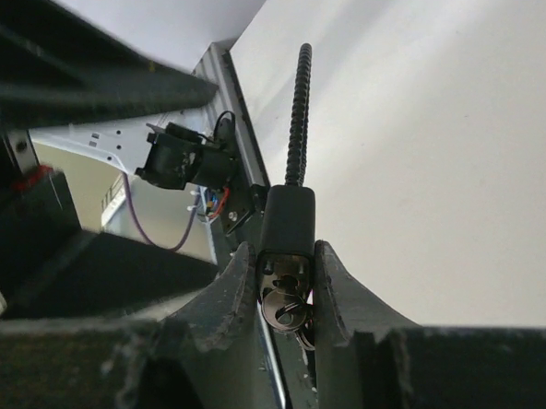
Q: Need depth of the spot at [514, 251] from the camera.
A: 302 mm
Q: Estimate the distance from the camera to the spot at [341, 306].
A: 84 mm
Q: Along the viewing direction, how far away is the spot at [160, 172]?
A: 531 mm
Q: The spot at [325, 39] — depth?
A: 530 mm
